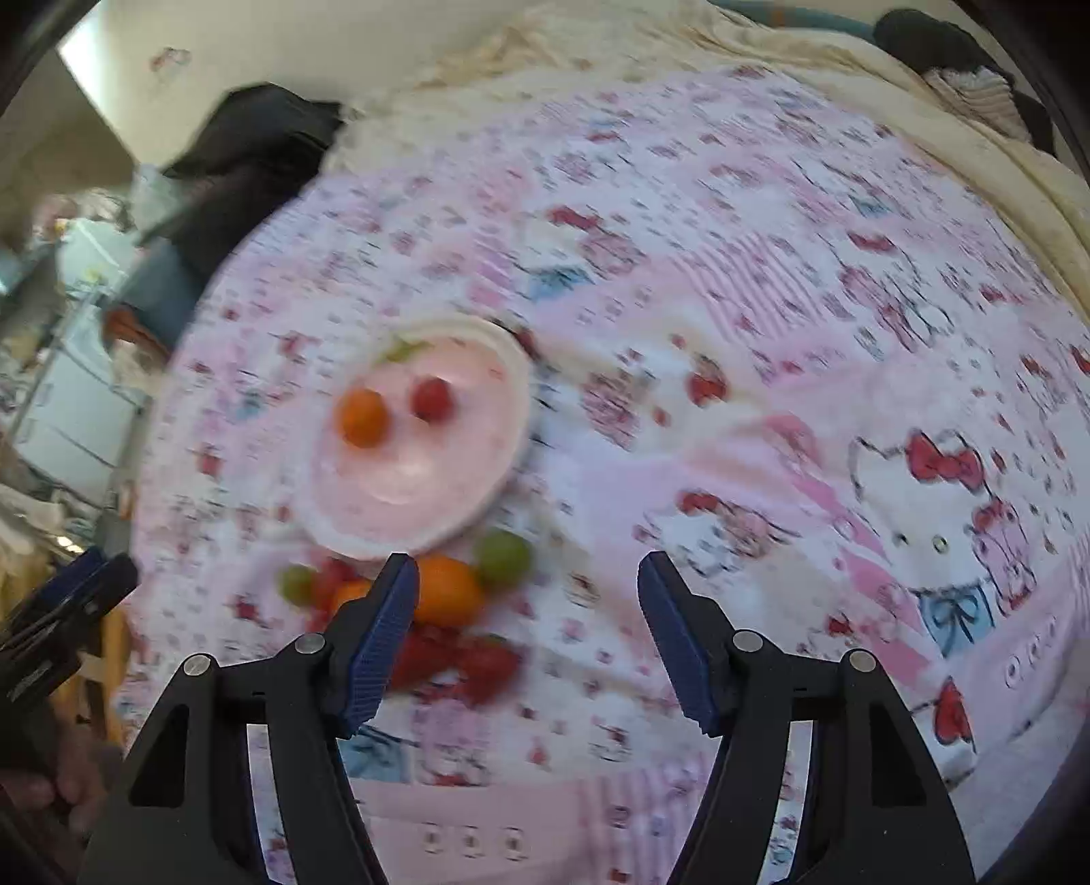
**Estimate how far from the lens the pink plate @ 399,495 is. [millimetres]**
about 283 mm

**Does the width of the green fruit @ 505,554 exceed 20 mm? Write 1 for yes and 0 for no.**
1

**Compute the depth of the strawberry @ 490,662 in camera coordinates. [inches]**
about 7.2 in

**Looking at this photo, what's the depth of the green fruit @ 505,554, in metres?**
about 0.211 m

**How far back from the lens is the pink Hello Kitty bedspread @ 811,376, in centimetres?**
about 20.3 cm

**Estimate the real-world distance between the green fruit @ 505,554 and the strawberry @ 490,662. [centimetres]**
about 5.6 cm

